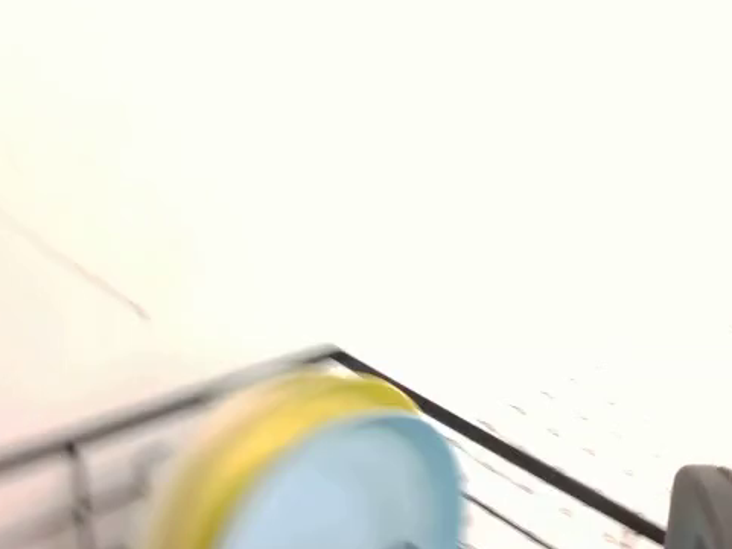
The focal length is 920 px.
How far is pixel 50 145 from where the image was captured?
0.510 m

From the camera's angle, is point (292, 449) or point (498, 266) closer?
point (292, 449)

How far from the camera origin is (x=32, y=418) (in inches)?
22.14

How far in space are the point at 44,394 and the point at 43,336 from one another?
0.038 m

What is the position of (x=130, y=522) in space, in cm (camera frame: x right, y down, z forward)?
(-15.9, 16.8, 63.0)

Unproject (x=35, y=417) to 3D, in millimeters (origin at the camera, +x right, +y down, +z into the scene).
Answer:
(-198, 86, 563)

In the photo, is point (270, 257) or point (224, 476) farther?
point (270, 257)

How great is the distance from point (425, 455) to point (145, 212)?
222mm

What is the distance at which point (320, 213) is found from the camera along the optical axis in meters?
0.648

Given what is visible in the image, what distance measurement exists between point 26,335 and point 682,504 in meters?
0.492

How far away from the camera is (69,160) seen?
0.519 meters

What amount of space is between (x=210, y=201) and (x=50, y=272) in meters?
0.106

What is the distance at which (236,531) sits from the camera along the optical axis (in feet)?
1.509

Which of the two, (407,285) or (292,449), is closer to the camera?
(292,449)

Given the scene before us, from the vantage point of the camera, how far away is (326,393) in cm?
50.8

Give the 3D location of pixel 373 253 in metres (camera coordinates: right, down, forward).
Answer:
(0.006, -0.016, 0.696)

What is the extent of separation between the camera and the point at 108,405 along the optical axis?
593mm

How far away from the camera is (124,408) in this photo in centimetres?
60.1

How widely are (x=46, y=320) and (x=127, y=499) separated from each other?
14.9 centimetres

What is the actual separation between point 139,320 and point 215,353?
0.066m

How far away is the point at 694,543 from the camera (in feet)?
0.333
